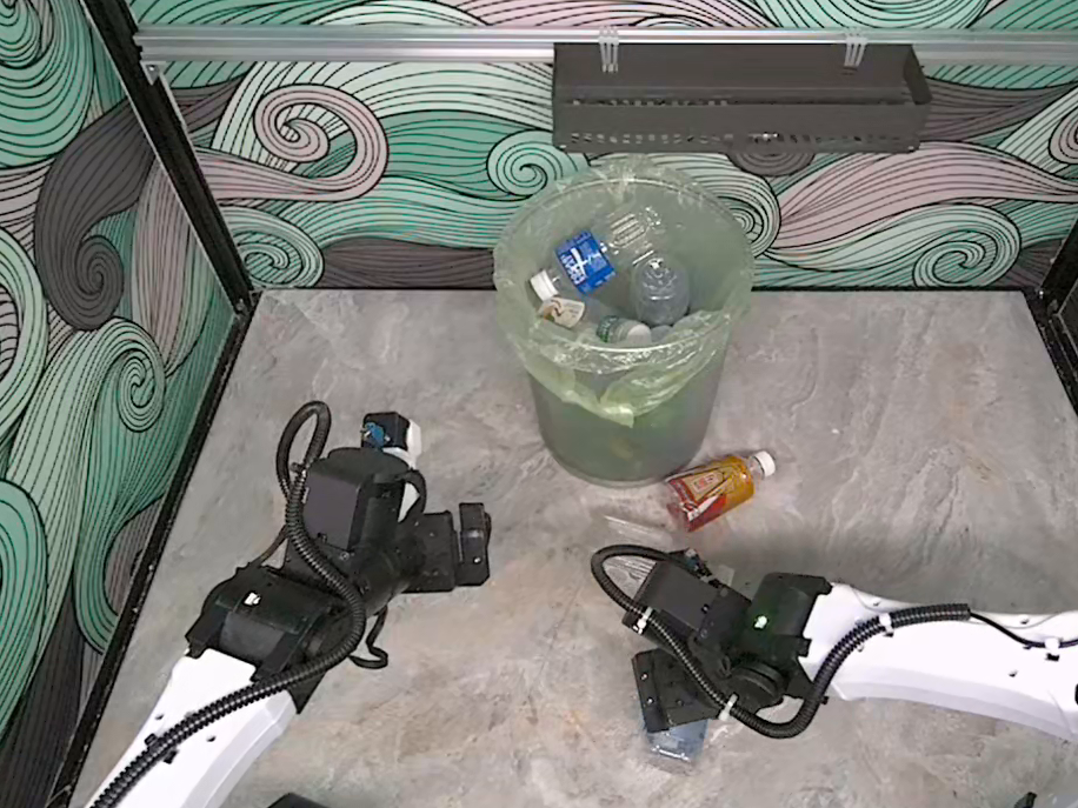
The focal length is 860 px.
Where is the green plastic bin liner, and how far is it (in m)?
(707, 226), 0.944 m
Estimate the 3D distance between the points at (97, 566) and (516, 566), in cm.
45.7
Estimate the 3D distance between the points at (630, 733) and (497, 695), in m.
0.140
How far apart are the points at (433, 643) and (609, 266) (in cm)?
44.5
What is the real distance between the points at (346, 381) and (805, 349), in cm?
62.0
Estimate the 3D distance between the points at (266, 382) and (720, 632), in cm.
75.1
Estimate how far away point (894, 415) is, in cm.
109.7
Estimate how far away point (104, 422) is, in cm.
95.1
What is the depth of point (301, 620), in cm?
51.7
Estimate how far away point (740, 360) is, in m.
1.158
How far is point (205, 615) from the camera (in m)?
0.517
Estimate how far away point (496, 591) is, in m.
0.945
